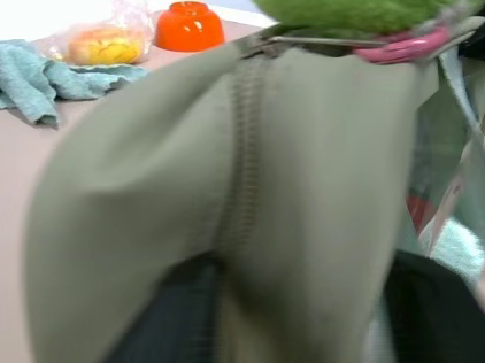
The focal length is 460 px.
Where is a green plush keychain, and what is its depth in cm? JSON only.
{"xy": [410, 6], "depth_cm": 10.4}
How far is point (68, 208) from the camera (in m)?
0.09
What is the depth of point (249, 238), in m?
0.10
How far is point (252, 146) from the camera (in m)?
0.09
